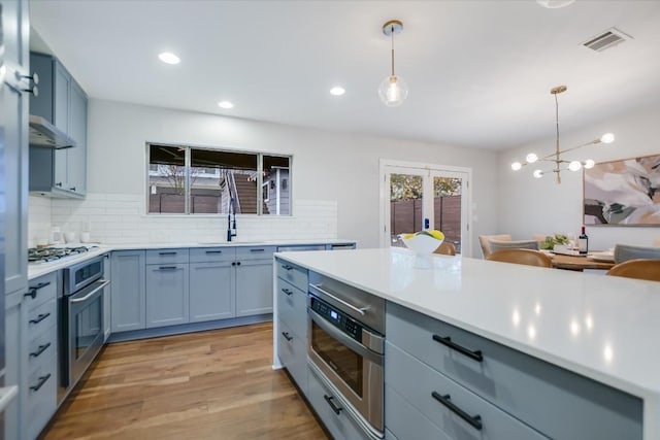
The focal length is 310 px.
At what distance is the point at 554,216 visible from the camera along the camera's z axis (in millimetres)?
5012

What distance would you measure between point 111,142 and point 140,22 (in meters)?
1.78

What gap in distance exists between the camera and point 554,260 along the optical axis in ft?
9.62

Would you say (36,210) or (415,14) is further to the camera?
(36,210)

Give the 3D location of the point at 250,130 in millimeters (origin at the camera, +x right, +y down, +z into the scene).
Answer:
(-1059, -1189, 4078)

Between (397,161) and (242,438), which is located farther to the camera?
(397,161)

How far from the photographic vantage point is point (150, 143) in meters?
3.64

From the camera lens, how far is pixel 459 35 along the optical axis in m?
2.29

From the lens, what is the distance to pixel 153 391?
211cm

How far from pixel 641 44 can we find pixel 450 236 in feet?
12.3

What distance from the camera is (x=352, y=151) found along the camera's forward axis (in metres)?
4.73

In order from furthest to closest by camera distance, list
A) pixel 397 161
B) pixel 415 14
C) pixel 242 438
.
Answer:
pixel 397 161 > pixel 415 14 > pixel 242 438

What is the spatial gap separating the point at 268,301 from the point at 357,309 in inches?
96.3

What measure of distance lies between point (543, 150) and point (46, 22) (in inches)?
249

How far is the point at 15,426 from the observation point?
132 centimetres

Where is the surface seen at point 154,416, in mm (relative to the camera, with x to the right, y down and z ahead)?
(-1049, 1175, 1835)

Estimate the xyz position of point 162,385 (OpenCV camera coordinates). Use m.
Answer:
(-1.19, 1.18, 2.18)

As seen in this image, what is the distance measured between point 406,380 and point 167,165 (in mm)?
3754

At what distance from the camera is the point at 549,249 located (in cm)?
365

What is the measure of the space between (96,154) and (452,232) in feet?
18.0

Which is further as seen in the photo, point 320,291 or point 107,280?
point 107,280

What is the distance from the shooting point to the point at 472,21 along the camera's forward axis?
2.13m

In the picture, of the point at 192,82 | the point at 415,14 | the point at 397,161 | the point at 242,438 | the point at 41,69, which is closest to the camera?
the point at 242,438
